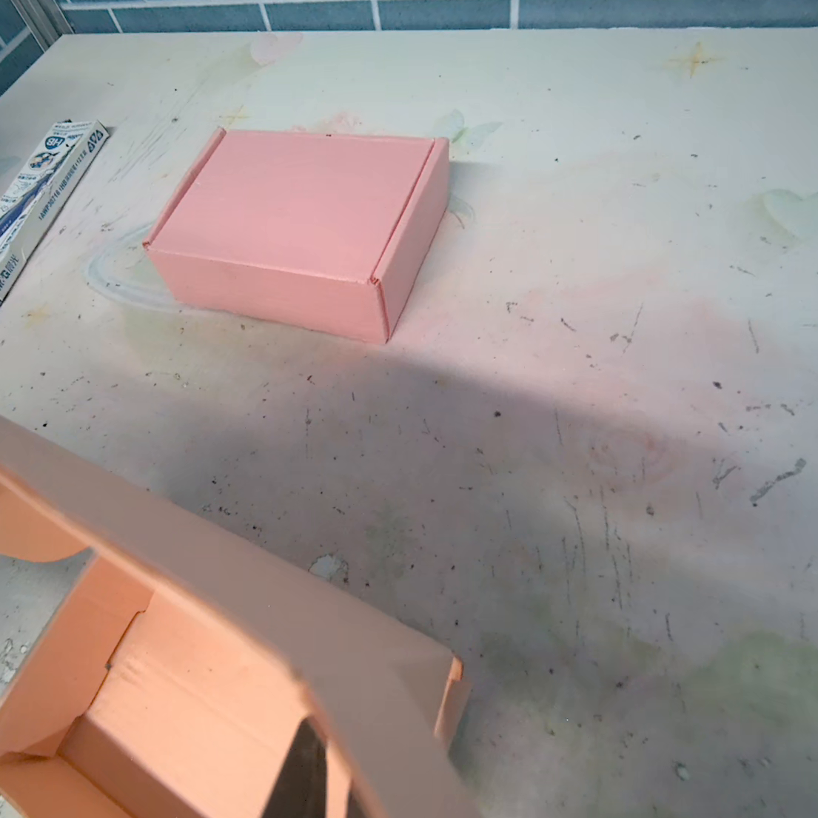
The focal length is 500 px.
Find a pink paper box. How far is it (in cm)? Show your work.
Position in the image: (295, 227)
Endpoints: (275, 320), (314, 134)
Apparent span = √((314 - 275)² + (320 - 134)²) = 190 px
True span ≈ 11.0 cm
Distance = focal length · true span / apparent span = 500 · 11.0 / 190 = 28.9 cm
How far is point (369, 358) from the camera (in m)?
0.28
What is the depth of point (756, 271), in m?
0.25
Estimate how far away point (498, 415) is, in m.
0.24
